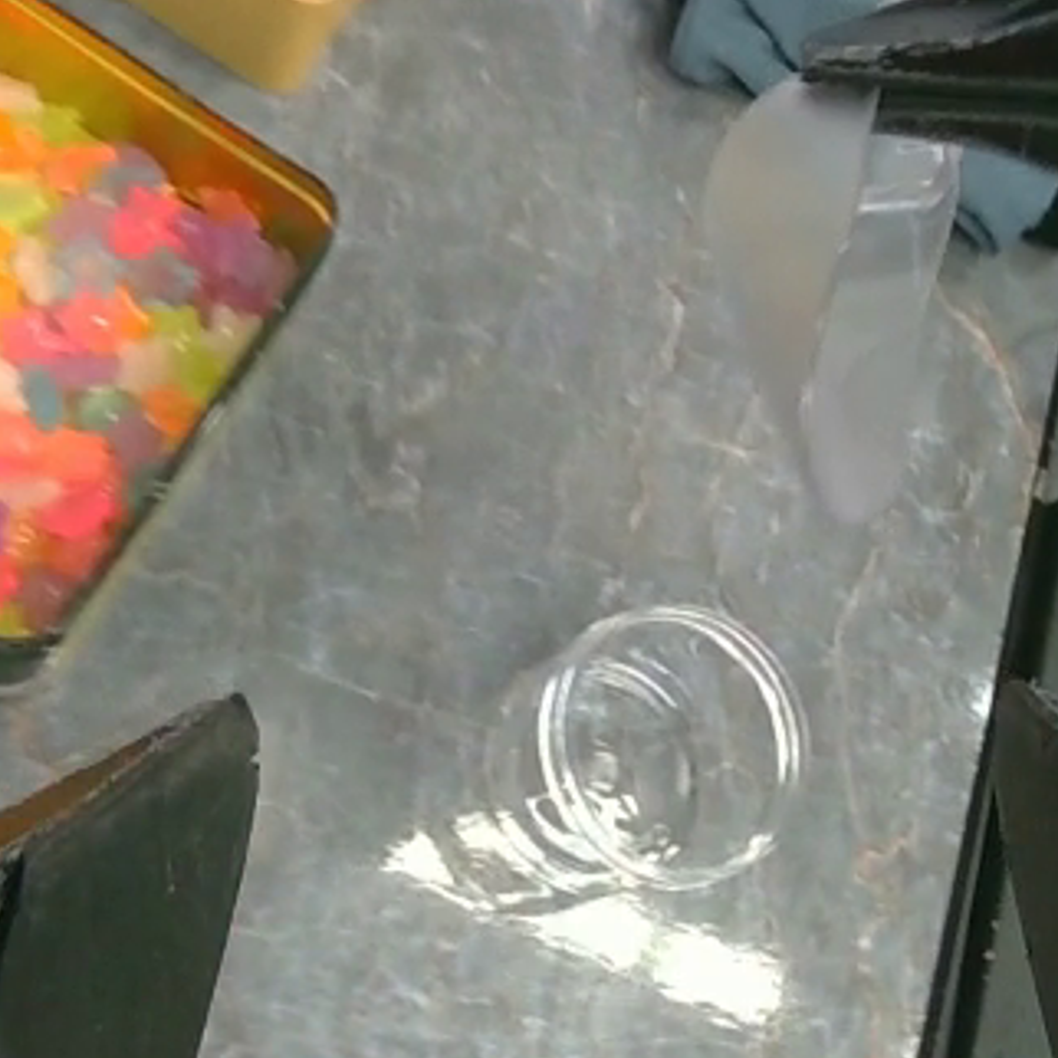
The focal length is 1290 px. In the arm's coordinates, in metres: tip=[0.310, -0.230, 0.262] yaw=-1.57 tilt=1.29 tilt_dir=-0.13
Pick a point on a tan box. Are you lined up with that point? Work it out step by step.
Tan box: pixel (267, 27)
Spot straight below the gripper: (263, 928)
Error right in the picture ~ -0.034 m
Error up in the picture ~ 0.282 m
Picture right, in the arm's axes = (cos(yaw), sin(yaw)) = (cos(-1.57), sin(-1.57)) = (0.001, -1.000)
Picture up, in the arm's axes = (-sin(yaw), cos(yaw)) = (1.000, 0.001)
Move = error right * picture right + error up * picture up = -0.034 * (0.001, -1.000) + 0.282 * (1.000, 0.001) = (0.282, 0.034) m
Goal = tip + move = (0.310, -0.230) + (0.282, 0.034) = (0.592, -0.196) m
Length of the move = sqrt(0.282**2 + 0.034**2) = 0.284 m
Lined up (within 0.02 m)? 0.284 >= 0.02, so no
